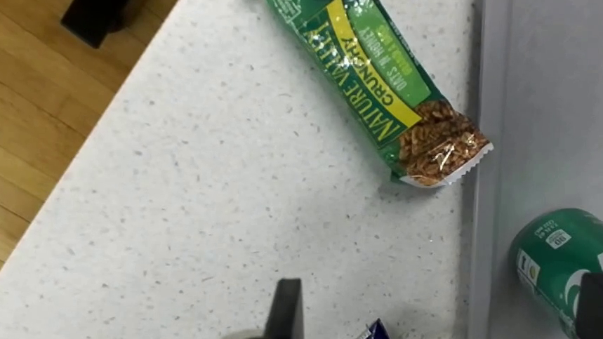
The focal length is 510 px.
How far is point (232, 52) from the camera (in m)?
0.248
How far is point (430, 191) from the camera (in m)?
0.290
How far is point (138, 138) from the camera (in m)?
0.257
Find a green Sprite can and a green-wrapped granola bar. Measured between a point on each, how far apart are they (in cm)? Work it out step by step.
Green Sprite can: at (566, 246), depth ≈ 26.3 cm
Green-wrapped granola bar: at (432, 144), depth ≈ 25.4 cm
Difference across the image ≈ 8.7 cm
Depth difference = 26.3 − 25.4 = 0.9 cm
Straight-line distance = √(difference across the image² + depth difference²) = √(8.7² + 0.9²) = 8.7 cm
